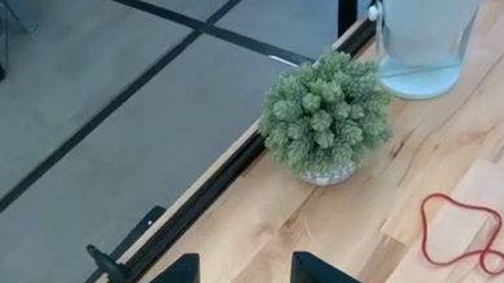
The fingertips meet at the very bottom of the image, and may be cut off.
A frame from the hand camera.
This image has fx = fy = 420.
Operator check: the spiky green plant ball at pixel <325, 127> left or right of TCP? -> right
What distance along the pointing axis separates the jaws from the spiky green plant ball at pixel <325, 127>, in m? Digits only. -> 0.33
